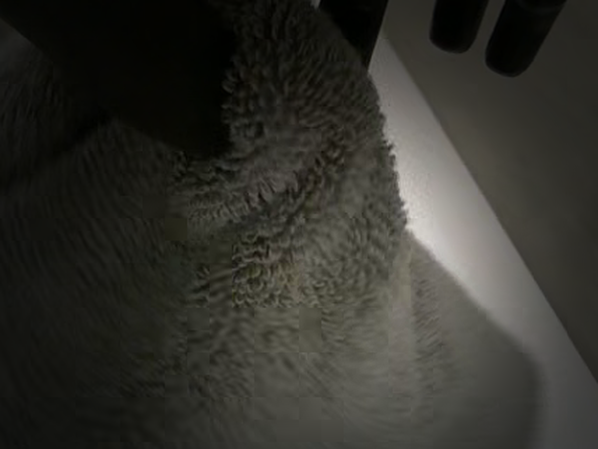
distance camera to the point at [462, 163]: 71 centimetres.
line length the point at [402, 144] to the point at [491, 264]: 16 centimetres.
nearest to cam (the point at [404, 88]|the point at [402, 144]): The point at [402, 144].
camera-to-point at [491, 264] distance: 59 centimetres.
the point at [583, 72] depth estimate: 62 centimetres.
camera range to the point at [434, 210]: 58 centimetres.
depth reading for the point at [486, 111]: 70 centimetres.
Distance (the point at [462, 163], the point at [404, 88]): 13 centimetres.
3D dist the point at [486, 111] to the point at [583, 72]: 12 centimetres.
